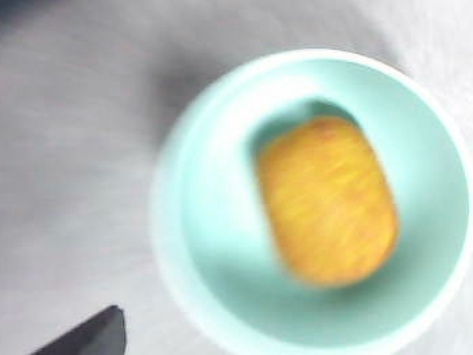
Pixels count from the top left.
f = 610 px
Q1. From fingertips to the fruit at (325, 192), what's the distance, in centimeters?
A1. 12.5 cm.

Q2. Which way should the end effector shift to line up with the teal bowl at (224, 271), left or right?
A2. Left.

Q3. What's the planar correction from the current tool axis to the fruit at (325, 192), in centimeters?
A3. 0.4 cm to the right, 2.3 cm down.

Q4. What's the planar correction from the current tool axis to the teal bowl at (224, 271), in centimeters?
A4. 4.0 cm to the left, 6.4 cm down.

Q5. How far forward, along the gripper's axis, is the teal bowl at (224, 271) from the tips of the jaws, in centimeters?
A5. 13.0 cm.

